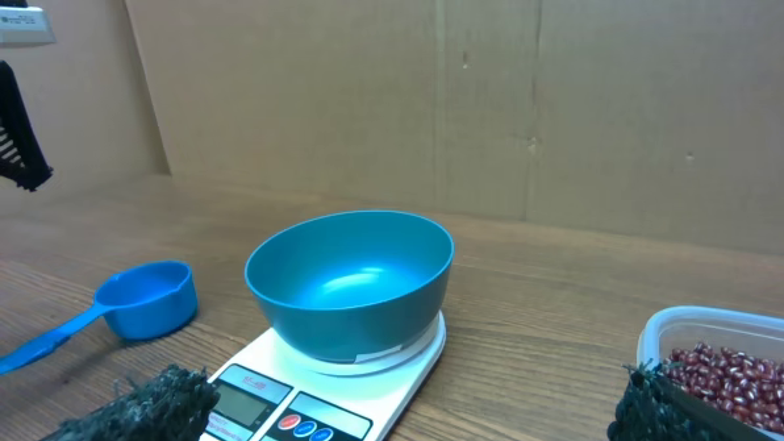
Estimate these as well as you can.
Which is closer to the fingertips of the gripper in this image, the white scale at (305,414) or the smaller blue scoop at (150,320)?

white scale

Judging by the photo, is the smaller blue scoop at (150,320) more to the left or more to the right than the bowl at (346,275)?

left

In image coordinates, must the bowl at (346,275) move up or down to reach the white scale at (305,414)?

down

